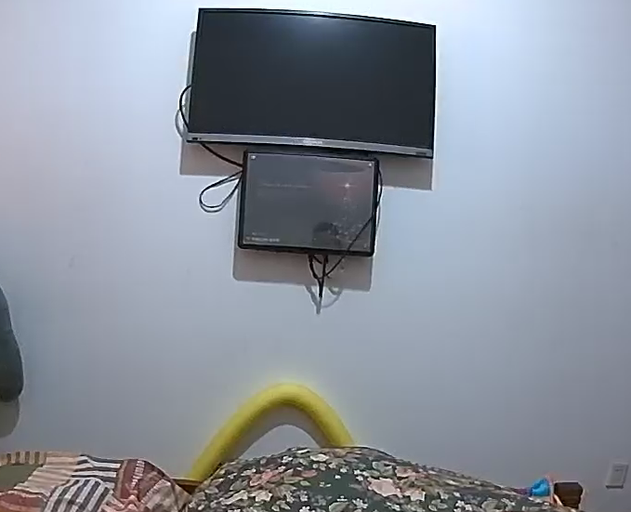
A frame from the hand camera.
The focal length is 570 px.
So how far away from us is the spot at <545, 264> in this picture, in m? It's roughly 1.800 m from the lens.
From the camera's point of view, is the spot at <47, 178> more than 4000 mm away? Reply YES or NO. NO
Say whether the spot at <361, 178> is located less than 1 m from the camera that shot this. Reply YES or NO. NO
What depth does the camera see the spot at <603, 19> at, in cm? I'd estimate 182.3 cm.
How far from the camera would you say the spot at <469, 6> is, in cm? Its depth is about 178.3 cm.
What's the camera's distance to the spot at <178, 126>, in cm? The depth is 172.0 cm.
